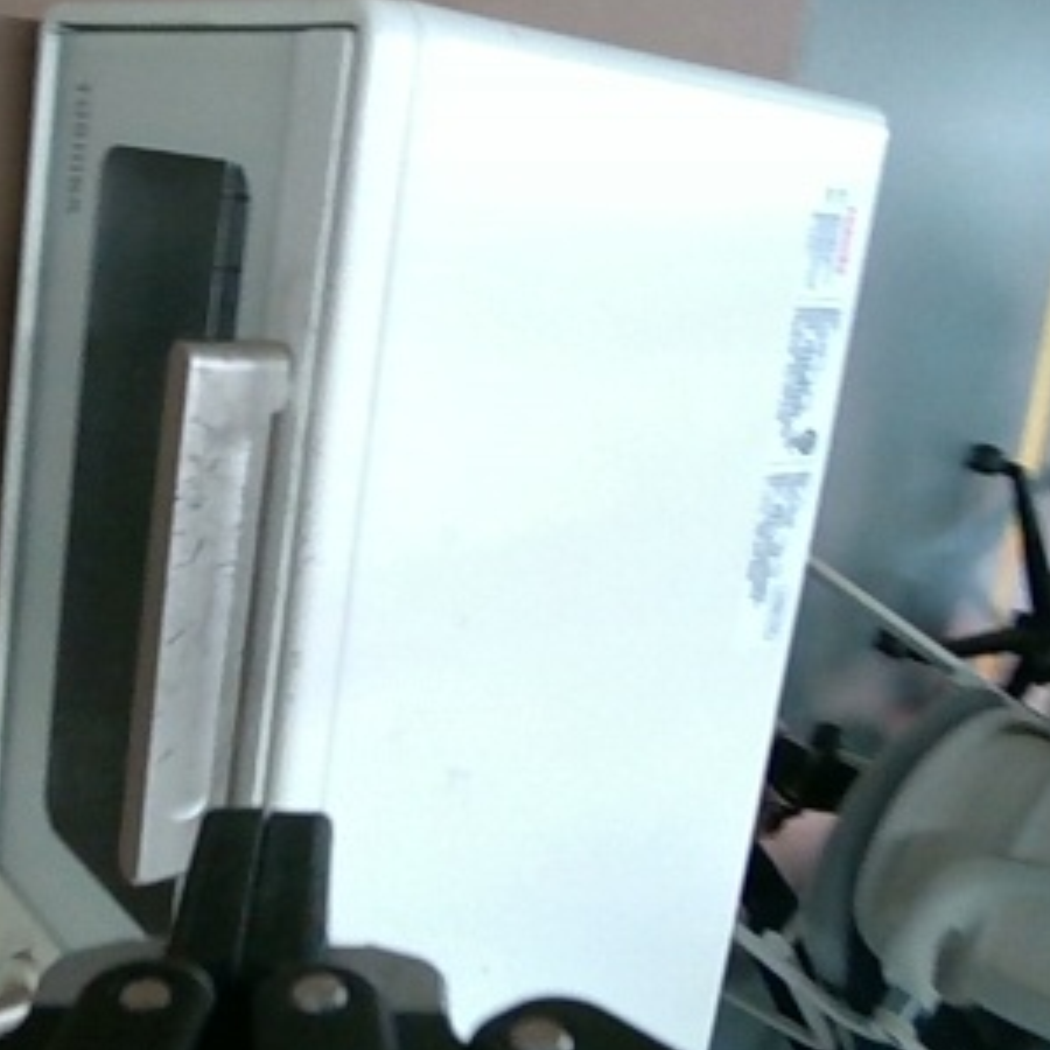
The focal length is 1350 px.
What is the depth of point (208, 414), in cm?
30.7
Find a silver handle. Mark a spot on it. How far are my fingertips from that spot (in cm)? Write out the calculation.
Where the fingertips would meet: pixel (284, 866), depth: about 15.5 cm
Silver handle: pixel (225, 383), depth: about 30.9 cm
Ahead = object depth - fingertip depth = 30.9 - 15.5 = 15.4 cm
Right of the fingertips: about -2.3 cm
Down from the fingertips: about -5.8 cm
Distance = sqrt(ahead^2 + right^2 + down^2) = sqrt(15.4^2 + (-2.3)^2 + (-5.8)^2) = 16.6 cm
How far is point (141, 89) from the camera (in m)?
0.386
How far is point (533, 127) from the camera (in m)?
0.325
